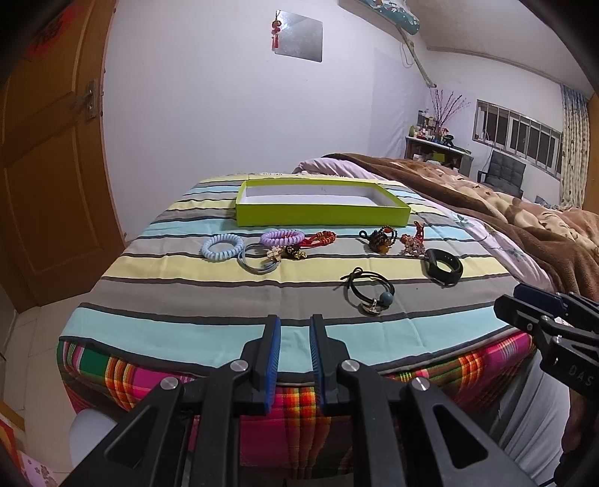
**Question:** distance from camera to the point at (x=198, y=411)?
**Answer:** 6.2cm

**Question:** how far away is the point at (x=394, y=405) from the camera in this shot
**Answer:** 6.2cm

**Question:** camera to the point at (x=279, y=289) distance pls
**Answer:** 21.9cm

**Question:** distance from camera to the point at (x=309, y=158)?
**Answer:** 161.5cm

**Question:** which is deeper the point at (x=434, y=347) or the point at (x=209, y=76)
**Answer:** The point at (x=209, y=76)

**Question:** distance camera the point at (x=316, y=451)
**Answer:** 13.6cm

